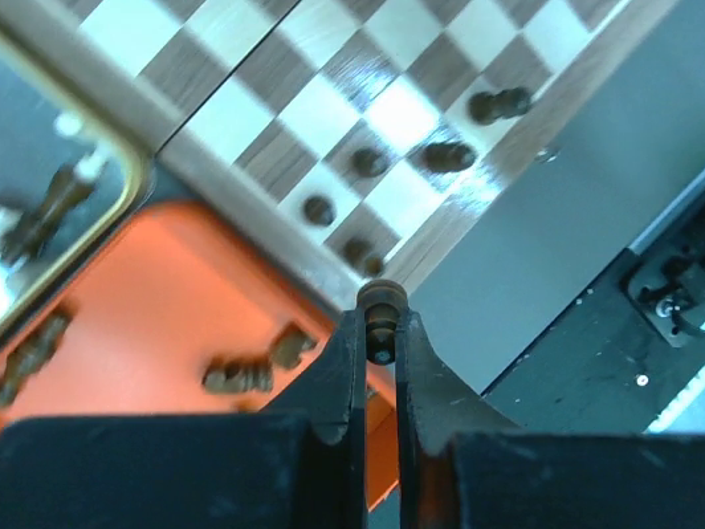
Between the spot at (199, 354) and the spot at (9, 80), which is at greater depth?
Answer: The spot at (199, 354).
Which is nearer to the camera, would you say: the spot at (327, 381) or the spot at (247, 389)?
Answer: The spot at (327, 381).
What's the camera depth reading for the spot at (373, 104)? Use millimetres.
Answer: 260 millimeters.
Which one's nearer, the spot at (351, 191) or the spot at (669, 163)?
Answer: The spot at (351, 191).
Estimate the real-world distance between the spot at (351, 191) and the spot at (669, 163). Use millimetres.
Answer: 219 millimeters.
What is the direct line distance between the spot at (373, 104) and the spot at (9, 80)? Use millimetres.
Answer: 171 millimeters.
